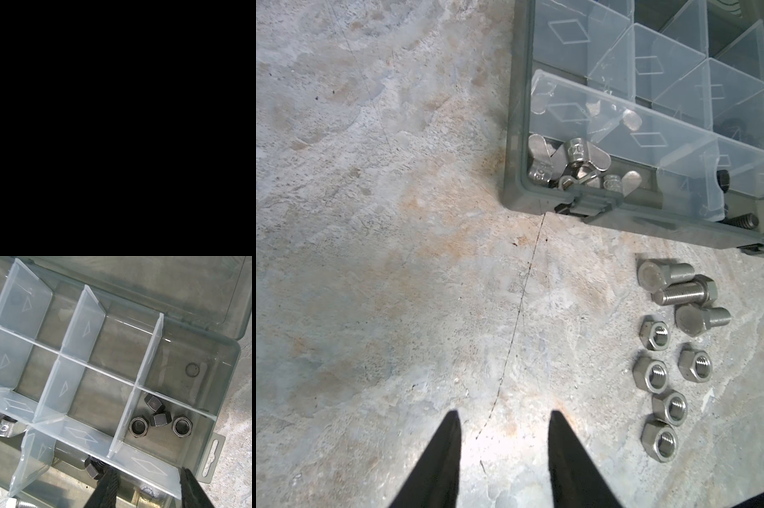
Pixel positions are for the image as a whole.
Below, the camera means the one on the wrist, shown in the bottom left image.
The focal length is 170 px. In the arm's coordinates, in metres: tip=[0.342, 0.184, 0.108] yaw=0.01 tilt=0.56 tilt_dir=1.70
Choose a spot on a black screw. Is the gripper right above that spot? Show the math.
Black screw: pixel (93, 468)
Spot straight below the gripper: (150, 437)
Offset right in the image: about -0.059 m
Offset up in the image: about -0.026 m
Image right, in the arm's axes = (cos(yaw), sin(yaw)) = (cos(0.01), sin(0.01)) = (1.000, 0.010)
Image up, in the arm's axes = (-sin(yaw), cos(yaw)) = (-0.010, 1.000)
Move = offset right * image right + offset up * image up = -0.059 * (1.000, 0.010) + (-0.026) * (-0.010, 1.000) = (-0.059, -0.027) m
Goal = tip + move = (0.342, 0.184) + (-0.059, -0.027) = (0.283, 0.157) m
Distance to move = sqrt((-0.059)^2 + (-0.027)^2) = 0.065 m
Lined up (within 0.02 m)? 0.065 >= 0.02, so no
